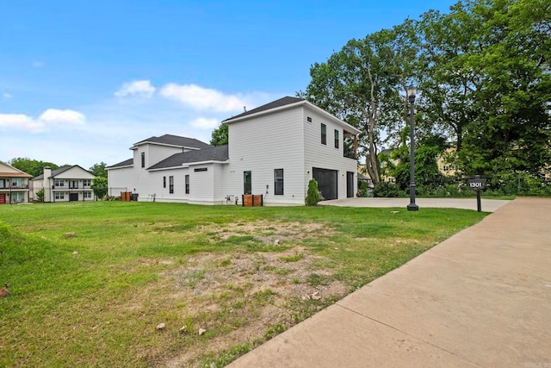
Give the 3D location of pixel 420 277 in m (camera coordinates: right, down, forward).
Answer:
(1.73, 1.12, 2.95)

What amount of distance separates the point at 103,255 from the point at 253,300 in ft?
9.78

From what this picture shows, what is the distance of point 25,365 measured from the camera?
1561mm

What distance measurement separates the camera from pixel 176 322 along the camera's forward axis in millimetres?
2047

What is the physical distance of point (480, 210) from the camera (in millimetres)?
8914

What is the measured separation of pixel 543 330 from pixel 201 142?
3116 centimetres

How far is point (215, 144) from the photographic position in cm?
3541

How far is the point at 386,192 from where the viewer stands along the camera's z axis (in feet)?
71.1

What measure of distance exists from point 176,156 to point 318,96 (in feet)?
52.4

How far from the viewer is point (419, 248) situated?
168 inches

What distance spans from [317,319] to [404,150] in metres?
23.7

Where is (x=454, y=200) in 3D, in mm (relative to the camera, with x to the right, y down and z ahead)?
(10659, 976, 14727)

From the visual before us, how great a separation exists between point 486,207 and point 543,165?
11.7 meters

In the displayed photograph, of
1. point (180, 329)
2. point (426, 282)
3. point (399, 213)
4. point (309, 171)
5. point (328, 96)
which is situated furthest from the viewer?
point (328, 96)

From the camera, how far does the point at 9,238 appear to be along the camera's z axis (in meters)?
3.91

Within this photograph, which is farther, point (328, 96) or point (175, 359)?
point (328, 96)

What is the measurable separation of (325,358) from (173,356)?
1.00m

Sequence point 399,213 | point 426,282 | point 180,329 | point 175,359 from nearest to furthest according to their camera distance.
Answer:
point 175,359, point 180,329, point 426,282, point 399,213

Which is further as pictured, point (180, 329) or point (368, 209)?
point (368, 209)

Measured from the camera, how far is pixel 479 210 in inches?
346

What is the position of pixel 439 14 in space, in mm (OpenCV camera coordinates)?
(14152, -14635, 21297)

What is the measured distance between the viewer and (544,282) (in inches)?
110

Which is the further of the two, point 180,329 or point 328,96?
point 328,96
